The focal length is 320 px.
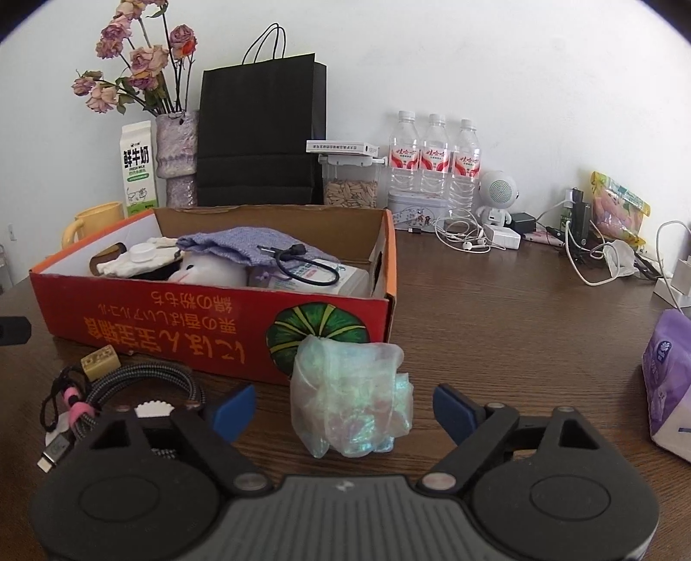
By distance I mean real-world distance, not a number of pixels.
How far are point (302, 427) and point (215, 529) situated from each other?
8.5 centimetres

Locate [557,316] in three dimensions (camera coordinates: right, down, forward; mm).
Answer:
(232, 6, 299)

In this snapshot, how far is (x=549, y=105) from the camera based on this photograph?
475 mm

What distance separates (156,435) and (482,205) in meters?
0.664

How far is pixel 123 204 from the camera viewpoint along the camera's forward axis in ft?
2.373

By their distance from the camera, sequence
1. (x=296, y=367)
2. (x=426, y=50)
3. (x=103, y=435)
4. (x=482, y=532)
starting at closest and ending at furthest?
1. (x=482, y=532)
2. (x=103, y=435)
3. (x=296, y=367)
4. (x=426, y=50)

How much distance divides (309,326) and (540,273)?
1.302ft

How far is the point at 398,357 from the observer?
0.422 ft

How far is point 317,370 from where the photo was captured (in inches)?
4.90

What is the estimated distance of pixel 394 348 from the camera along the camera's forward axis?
131mm

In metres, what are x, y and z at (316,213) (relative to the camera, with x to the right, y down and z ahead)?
(-0.034, -0.114, 0.358)

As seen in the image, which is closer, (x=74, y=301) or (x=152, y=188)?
(x=74, y=301)

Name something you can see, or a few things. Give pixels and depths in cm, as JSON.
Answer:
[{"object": "crumpled plastic bag", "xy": [350, 401], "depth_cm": 11.8}, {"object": "tabletop", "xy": [496, 311], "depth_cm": 30.3}, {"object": "red box", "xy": [172, 319], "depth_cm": 18.1}]

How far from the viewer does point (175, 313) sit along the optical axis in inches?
6.99

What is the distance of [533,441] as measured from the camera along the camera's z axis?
0.076 metres

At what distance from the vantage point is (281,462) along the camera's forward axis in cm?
15.1

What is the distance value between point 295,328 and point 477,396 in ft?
0.419
